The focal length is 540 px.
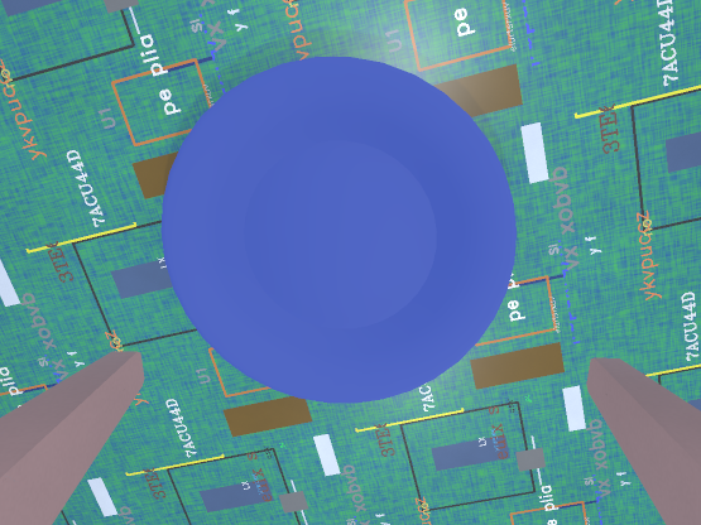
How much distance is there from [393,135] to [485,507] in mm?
292

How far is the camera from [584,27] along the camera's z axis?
315mm

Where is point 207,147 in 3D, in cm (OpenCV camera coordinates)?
(-8.6, -7.0, 33.3)

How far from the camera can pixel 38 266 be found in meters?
0.384

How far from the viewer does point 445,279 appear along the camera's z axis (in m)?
0.356

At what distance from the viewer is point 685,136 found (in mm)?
327

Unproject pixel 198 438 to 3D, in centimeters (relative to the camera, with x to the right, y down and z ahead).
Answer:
(-11.5, 13.5, 41.3)

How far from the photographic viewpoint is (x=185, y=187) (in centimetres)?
34.0

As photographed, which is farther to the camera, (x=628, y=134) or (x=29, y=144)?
(x=29, y=144)

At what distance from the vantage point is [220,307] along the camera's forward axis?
365 millimetres

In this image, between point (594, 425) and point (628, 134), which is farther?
point (594, 425)

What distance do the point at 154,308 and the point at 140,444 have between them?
11.5 cm

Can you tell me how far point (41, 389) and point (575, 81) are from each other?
0.429 meters

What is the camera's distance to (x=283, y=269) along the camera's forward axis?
14.42 inches

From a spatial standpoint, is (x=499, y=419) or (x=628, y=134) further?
(x=499, y=419)

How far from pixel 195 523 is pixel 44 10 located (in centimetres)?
38.0

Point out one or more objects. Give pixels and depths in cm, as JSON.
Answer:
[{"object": "plate", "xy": [339, 230], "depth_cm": 35.6}]

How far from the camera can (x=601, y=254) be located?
1.152 feet
